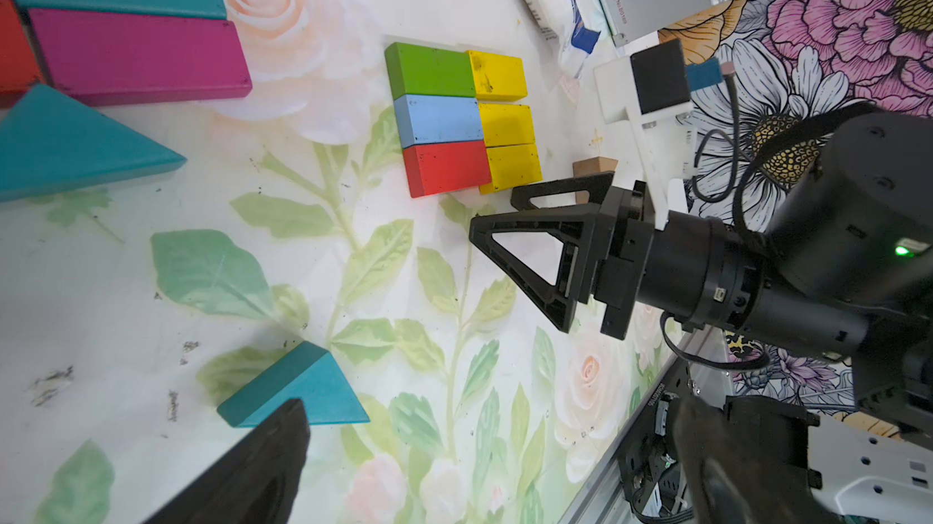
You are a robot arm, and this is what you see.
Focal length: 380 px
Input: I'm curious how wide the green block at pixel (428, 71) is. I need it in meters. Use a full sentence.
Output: The real-world width of the green block at pixel (428, 71) is close to 0.030 m.
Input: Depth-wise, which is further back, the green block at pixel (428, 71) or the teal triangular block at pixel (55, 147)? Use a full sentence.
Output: As for the green block at pixel (428, 71) and the teal triangular block at pixel (55, 147), the farther away is the green block.
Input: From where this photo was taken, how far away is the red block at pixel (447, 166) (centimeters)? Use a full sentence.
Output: Looking through the camera, the red block at pixel (447, 166) is about 24.7 cm away.
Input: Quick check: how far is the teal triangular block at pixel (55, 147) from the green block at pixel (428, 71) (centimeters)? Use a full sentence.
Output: The 3D distance between the teal triangular block at pixel (55, 147) and the green block at pixel (428, 71) comes to 17.1 cm.
